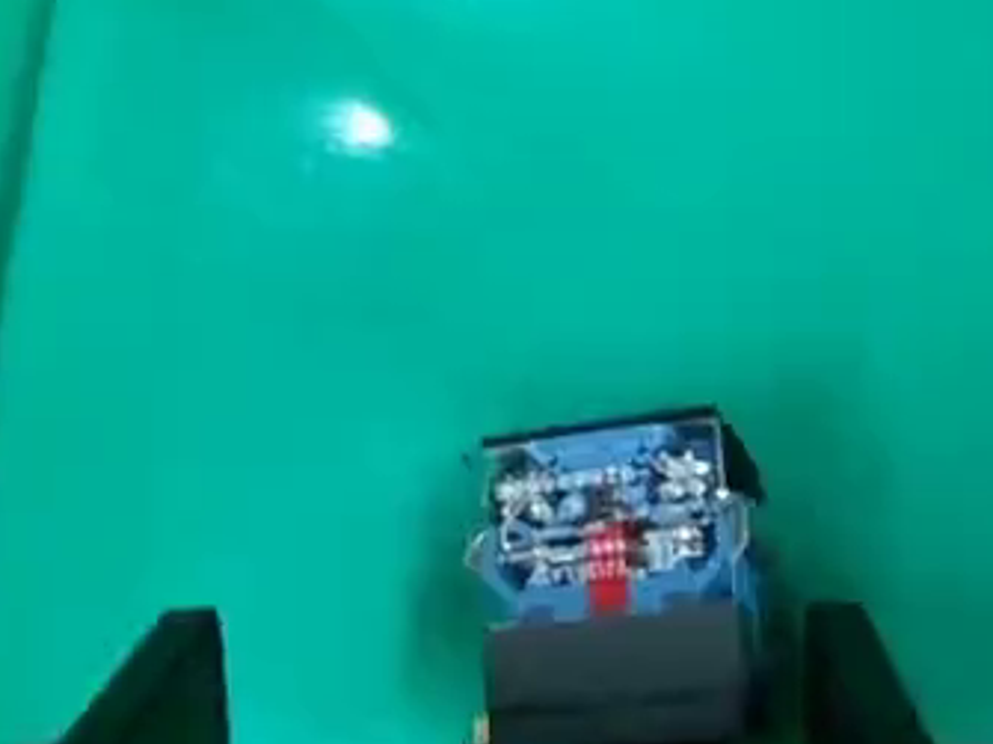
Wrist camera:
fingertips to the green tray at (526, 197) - 3 inches
